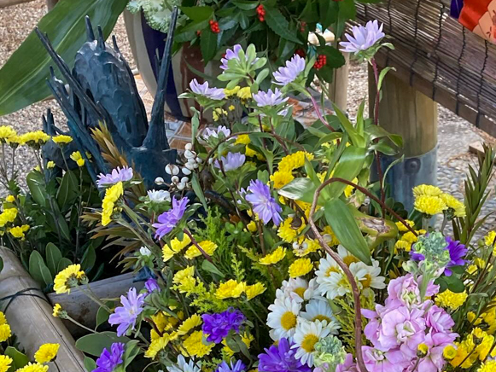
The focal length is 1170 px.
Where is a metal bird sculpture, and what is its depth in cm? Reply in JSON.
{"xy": [111, 105], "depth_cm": 207.7}
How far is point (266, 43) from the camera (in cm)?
230.3
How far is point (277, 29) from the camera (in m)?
2.221
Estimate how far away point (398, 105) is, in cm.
288.1
